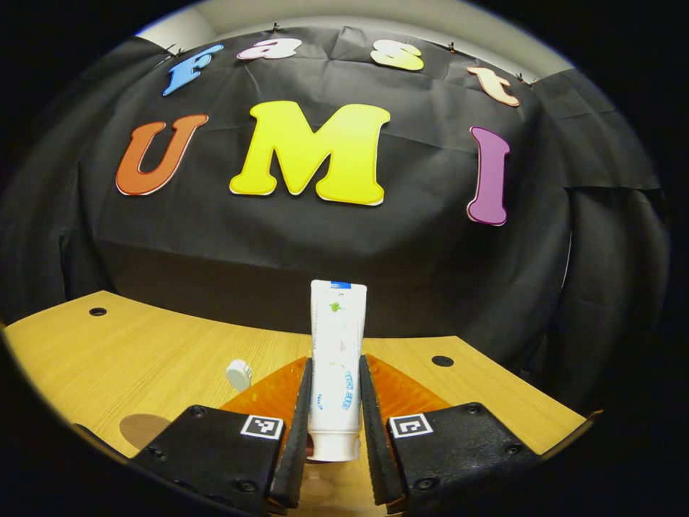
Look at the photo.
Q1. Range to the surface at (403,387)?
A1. 0.093 m

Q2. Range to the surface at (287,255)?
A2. 0.461 m

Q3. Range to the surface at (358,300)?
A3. 0.141 m

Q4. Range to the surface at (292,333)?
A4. 0.482 m

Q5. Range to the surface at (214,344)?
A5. 0.352 m

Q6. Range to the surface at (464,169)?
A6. 0.478 m

